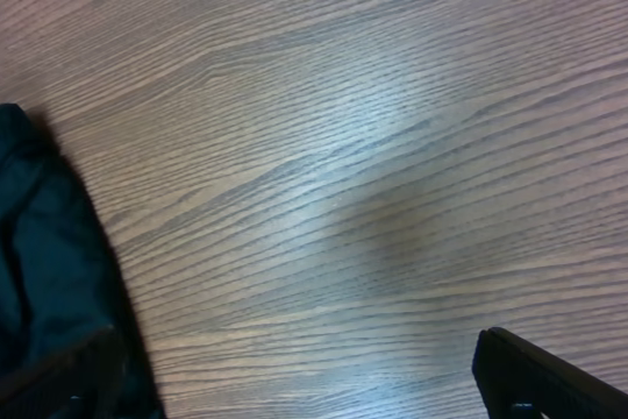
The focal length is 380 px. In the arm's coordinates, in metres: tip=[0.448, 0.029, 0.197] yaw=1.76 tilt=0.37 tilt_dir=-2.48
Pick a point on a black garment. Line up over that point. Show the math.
Black garment: at (27, 286)
Where the gripper would land: (345, 225)
Error right in the image ≈ -0.277 m
Error up in the image ≈ -0.061 m
Image right, in the arm's axes = (cos(yaw), sin(yaw)) = (cos(1.76), sin(1.76)) = (-0.188, 0.982)
Image up, in the arm's axes = (-sin(yaw), cos(yaw)) = (-0.982, -0.188)
Move = error right * image right + error up * image up = -0.277 * (-0.188, 0.982) + (-0.061) * (-0.982, -0.188) = (0.112, -0.261) m
Target = tip + move = (0.448, 0.029) + (0.112, -0.261) = (0.560, -0.232) m
Length of the move = sqrt(0.112^2 + (-0.261)^2) = 0.284 m
Lined up to begin with (within 0.02 m)? 0.284 >= 0.02, so no
